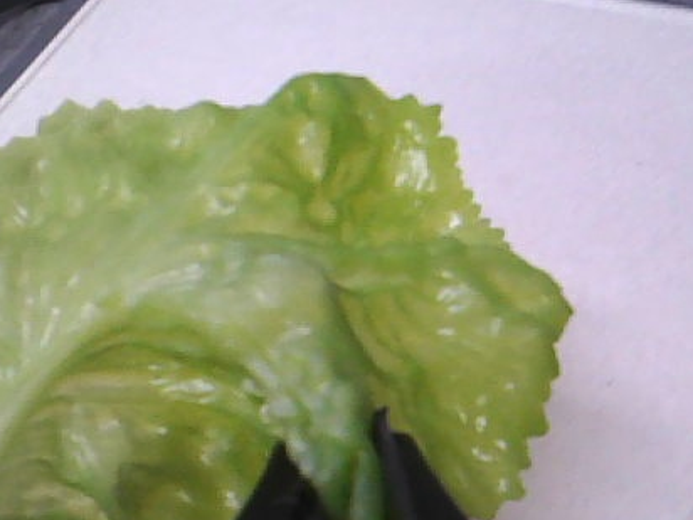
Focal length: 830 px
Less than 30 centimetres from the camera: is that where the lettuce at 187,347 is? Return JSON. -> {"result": true}
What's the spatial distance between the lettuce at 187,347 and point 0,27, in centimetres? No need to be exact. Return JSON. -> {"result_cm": 32}
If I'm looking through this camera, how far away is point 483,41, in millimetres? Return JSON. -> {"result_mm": 337}
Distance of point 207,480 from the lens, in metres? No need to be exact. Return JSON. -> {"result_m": 0.13}
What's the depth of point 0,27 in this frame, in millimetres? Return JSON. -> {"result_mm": 388}
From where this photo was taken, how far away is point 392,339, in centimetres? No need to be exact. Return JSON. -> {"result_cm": 14}
